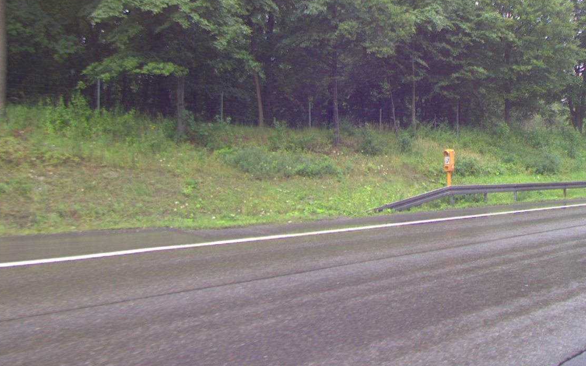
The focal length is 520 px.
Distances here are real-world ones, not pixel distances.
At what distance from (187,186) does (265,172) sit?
10.3 feet

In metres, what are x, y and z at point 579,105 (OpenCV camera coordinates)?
(23.29, -6.06, 40.58)

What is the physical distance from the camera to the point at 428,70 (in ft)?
94.8

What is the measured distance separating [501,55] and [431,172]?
12.8 meters

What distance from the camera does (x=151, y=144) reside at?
16716 mm

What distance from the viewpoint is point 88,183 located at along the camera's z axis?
13.4 metres

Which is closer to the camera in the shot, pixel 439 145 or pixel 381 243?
pixel 381 243

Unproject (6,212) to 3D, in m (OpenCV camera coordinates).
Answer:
(-6.09, 0.59, 11.61)

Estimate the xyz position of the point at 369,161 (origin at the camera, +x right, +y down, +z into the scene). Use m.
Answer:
(3.10, -0.85, 20.69)

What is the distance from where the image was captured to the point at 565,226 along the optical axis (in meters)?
11.9

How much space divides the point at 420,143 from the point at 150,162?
13742mm

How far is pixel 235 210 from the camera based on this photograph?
14.2 m

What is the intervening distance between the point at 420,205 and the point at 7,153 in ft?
39.0

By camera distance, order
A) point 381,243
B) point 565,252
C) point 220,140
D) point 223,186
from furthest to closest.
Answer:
point 220,140, point 223,186, point 381,243, point 565,252

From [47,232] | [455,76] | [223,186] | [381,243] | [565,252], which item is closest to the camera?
[565,252]

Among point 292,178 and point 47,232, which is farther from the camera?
point 292,178

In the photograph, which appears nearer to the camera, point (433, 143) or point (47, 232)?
point (47, 232)

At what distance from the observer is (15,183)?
12.5m

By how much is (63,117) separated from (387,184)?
36.6 feet

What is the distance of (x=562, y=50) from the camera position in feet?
94.9

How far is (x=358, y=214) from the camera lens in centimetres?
1500

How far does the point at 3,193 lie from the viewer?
39.7 feet

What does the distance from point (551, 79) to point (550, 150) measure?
4091mm
